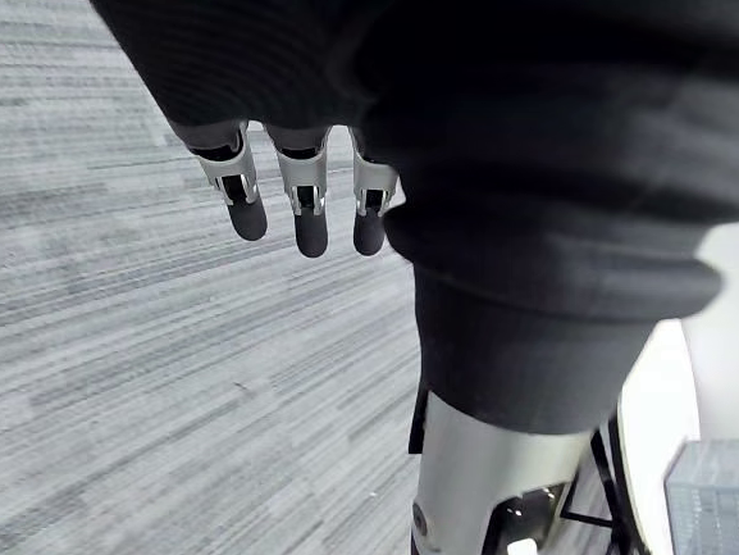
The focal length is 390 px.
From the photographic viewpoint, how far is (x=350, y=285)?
2.663 ft

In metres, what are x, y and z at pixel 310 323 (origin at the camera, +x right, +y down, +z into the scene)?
(-0.111, 0.088, 0.732)

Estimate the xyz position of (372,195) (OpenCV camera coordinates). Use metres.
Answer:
(0.001, -0.034, 0.167)

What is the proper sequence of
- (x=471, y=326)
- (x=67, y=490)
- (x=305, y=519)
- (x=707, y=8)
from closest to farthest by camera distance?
(x=707, y=8)
(x=471, y=326)
(x=67, y=490)
(x=305, y=519)

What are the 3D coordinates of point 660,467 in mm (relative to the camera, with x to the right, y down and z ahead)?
(699, 456, 881)

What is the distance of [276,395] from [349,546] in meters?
0.329

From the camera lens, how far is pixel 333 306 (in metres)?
0.773

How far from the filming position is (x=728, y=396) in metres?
1.240

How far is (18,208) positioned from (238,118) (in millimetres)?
569

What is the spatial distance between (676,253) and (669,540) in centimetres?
123.0

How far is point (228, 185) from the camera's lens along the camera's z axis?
0.151 meters

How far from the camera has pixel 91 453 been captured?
488mm

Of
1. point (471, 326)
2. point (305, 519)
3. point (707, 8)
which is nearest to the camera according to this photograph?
point (707, 8)

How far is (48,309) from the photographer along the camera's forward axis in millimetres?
491

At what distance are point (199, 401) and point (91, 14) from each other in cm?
57.4

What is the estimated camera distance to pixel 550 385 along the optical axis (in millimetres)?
63

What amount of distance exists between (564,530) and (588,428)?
1571mm

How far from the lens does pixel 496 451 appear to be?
7.1 cm

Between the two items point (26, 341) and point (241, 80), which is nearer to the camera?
point (241, 80)

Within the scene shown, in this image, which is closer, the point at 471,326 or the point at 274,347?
the point at 471,326

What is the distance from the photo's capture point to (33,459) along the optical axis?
0.453 m

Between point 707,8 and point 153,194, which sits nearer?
point 707,8

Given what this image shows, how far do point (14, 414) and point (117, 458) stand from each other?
0.123 metres
